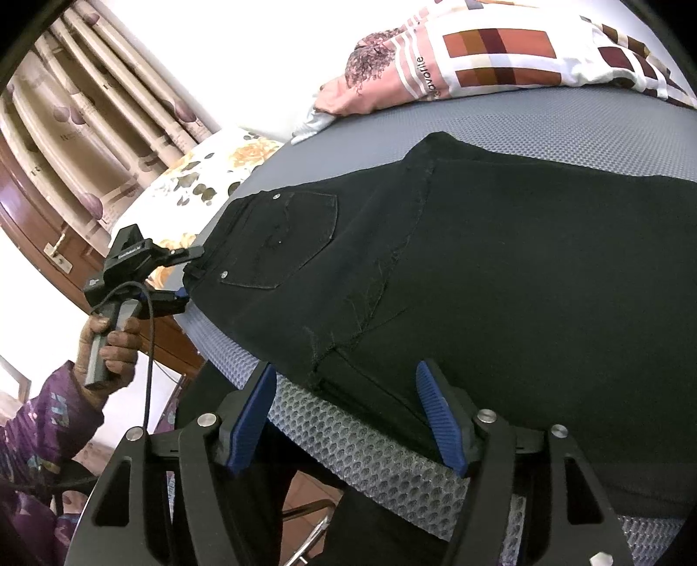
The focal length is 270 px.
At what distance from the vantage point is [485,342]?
0.108 metres

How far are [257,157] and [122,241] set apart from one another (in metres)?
0.593

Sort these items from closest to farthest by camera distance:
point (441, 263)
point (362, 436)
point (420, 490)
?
point (420, 490) → point (362, 436) → point (441, 263)

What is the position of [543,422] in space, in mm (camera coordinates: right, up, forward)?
(77, -49, 76)

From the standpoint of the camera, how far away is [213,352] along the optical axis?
8.19 inches

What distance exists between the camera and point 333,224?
0.698 ft

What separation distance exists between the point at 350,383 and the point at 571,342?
4.17 inches

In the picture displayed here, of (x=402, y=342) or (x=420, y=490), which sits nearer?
(x=420, y=490)

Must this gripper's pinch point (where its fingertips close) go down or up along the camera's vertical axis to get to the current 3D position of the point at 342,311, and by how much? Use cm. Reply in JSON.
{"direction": "up", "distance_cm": 2.8}

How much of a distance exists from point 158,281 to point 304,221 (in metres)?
0.468

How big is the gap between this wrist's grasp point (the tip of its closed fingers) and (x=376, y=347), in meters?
0.017

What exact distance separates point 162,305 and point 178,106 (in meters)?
0.942

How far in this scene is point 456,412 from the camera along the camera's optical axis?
2.92 inches

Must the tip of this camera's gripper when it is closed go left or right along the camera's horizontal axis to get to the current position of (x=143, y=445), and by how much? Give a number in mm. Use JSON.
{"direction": "left", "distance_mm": 63}

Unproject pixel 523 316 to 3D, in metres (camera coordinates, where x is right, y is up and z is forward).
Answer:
(0.080, -0.009, 0.104)

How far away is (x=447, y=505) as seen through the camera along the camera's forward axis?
7.7 centimetres

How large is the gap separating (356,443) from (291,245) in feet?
0.553

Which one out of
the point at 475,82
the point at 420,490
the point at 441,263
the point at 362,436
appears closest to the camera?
the point at 420,490

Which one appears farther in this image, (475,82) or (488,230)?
(475,82)

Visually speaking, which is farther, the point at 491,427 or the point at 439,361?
the point at 439,361

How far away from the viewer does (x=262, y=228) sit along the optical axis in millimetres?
268

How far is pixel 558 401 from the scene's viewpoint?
0.251 ft

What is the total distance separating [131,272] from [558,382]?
0.996 feet

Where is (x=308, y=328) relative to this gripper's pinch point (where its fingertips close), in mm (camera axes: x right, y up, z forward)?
(-26, 18, 31)

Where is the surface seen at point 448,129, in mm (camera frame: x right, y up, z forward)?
(117, 198, 253)

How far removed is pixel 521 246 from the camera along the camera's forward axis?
121 mm

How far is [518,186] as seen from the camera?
138 millimetres
